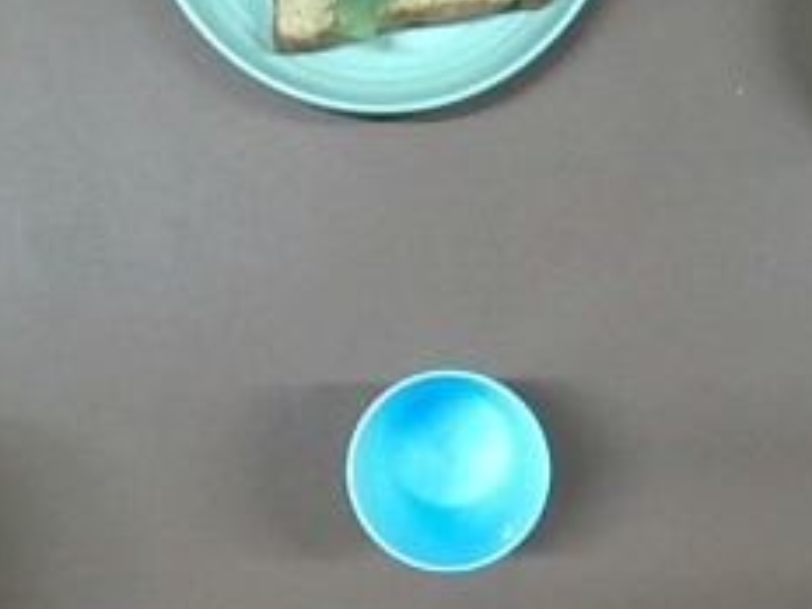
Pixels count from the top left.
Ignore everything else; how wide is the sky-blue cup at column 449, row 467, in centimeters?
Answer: 8.2 cm
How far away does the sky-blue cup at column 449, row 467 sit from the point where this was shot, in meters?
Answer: 0.591 m
